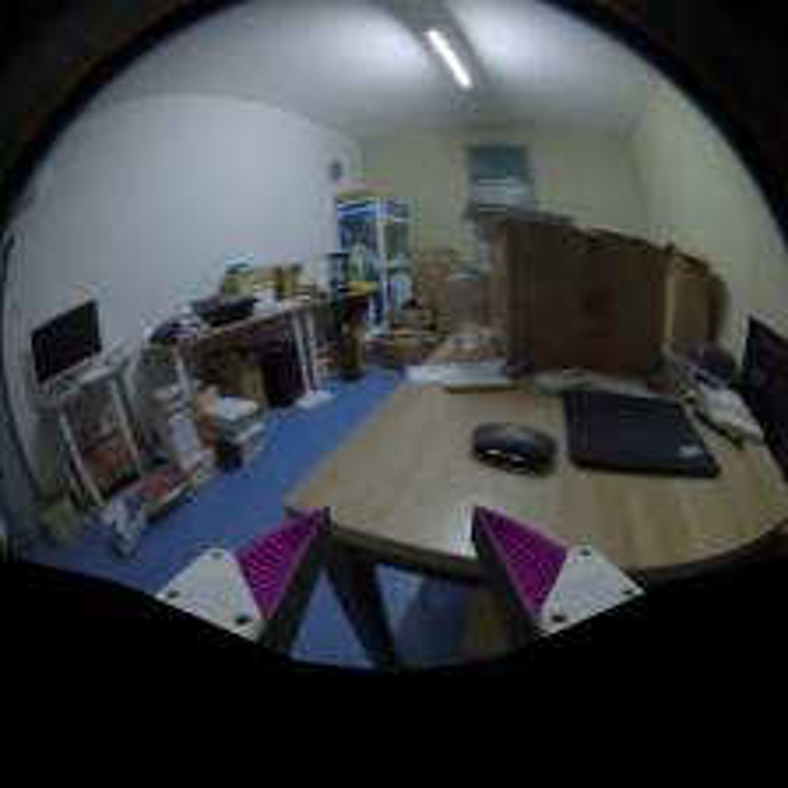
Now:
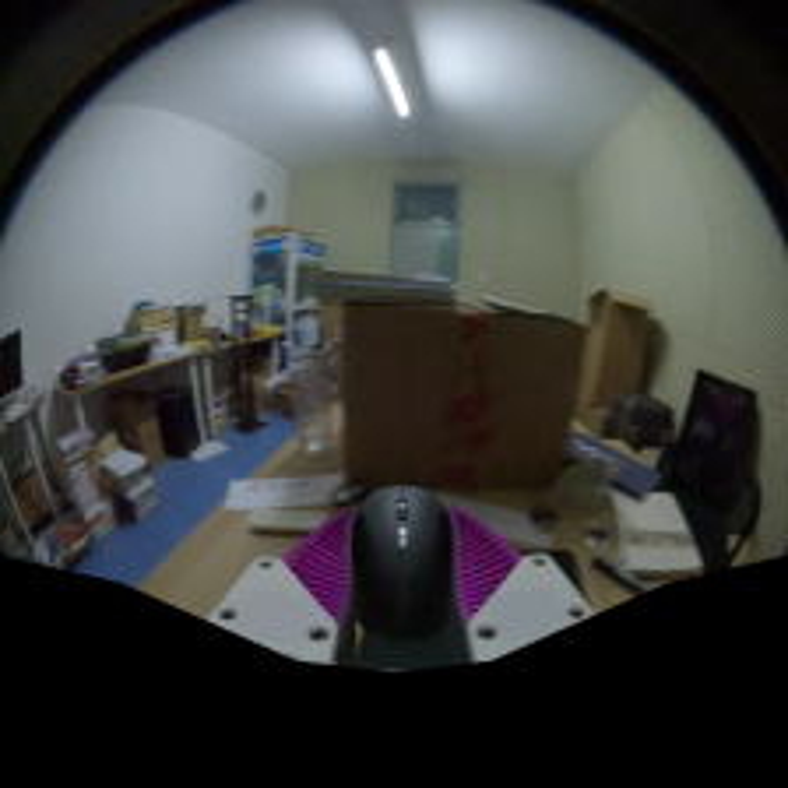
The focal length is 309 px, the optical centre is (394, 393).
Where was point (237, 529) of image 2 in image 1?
[431, 392]
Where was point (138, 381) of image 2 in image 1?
[239, 337]
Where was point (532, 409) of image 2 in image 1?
[638, 306]
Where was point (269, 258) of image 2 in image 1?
[355, 221]
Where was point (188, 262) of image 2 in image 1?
[276, 228]
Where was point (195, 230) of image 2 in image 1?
[278, 199]
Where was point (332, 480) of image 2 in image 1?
[495, 363]
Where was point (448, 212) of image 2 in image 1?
[521, 171]
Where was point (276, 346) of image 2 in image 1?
[371, 302]
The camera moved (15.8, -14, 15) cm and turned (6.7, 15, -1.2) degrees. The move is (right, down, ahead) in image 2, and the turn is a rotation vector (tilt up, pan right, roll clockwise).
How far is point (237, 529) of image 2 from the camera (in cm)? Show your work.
Match in image 1: (431, 392)
Lens distortion: too large to triangulate
Depth ≈ 37.8 cm
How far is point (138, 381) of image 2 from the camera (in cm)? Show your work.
Match in image 1: (239, 337)
Lens distortion: too large to triangulate
Depth ≈ 174.5 cm
